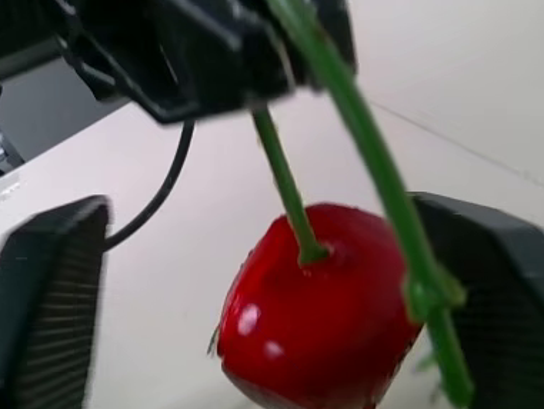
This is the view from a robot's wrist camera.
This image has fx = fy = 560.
> How far does the spot at (44, 168) lie from the point of view of this shot? Measure in centimeters. Answer in JSON.
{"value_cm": 65.4}
> Checking: how far is the spot at (441, 222) from my camera right now? Measure in centimeters. Answer in JSON.
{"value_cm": 8.3}
> Estimate how far from the lens the spot at (306, 335) is. Measure in centimeters. Answer in JSON.
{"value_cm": 8.6}
> depth from camera for the spot at (289, 323)
Measure in centimeters. Answer in JSON.
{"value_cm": 8.7}
